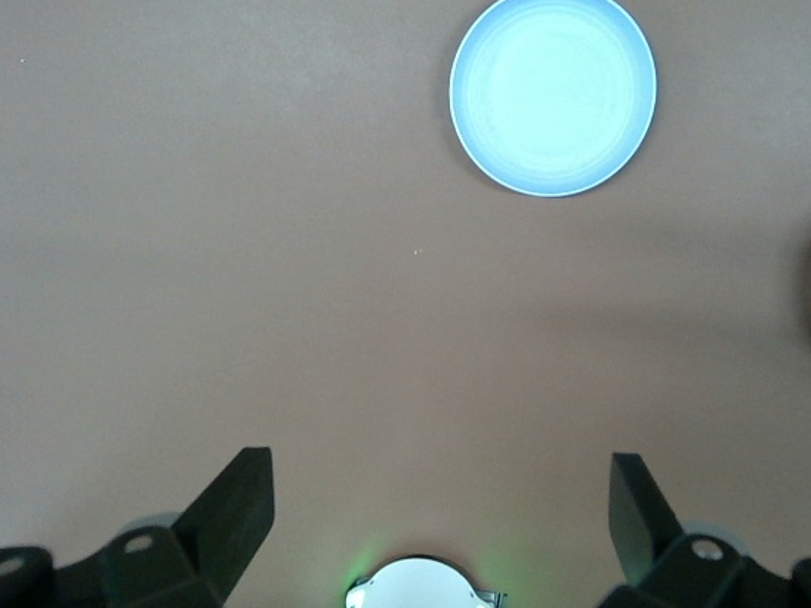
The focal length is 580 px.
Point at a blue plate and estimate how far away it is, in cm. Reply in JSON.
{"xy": [554, 82], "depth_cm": 56.7}
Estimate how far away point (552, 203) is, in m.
0.603
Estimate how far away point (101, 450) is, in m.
0.702
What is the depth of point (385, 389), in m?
0.664
